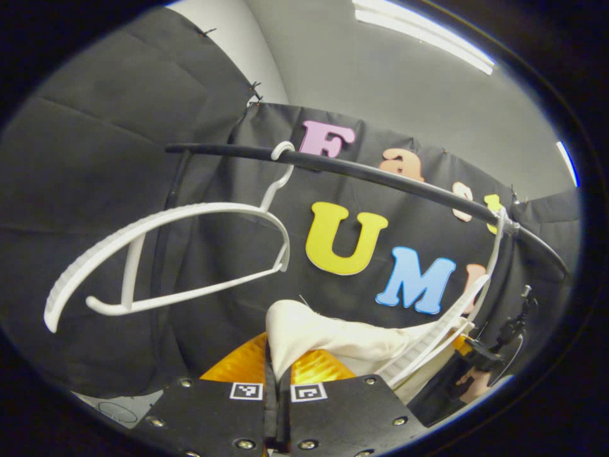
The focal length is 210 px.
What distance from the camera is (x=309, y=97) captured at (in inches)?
97.64

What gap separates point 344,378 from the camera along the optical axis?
0.071 metres

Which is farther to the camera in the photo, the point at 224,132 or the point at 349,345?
the point at 224,132

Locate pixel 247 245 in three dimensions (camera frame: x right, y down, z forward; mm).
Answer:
(-236, 80, 818)

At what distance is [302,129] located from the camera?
106.5cm

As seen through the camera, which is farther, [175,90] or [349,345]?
[175,90]

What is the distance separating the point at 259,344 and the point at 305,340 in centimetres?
2.9

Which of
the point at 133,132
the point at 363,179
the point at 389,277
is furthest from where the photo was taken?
the point at 389,277

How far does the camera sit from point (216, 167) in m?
0.964

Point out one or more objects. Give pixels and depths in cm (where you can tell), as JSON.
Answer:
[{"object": "black rail", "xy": [354, 170], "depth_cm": 22.0}, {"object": "cream cloth garment", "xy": [328, 336]}, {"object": "empty white hanger", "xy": [170, 253]}]

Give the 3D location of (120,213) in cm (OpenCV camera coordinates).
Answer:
(-60.5, -6.1, 46.7)

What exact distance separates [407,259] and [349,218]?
1.129ft

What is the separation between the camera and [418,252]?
32.13 inches

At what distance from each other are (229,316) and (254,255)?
0.335 metres

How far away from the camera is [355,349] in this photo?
0.121 meters

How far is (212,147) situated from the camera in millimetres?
257

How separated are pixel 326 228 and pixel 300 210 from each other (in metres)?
0.156

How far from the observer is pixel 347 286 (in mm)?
798
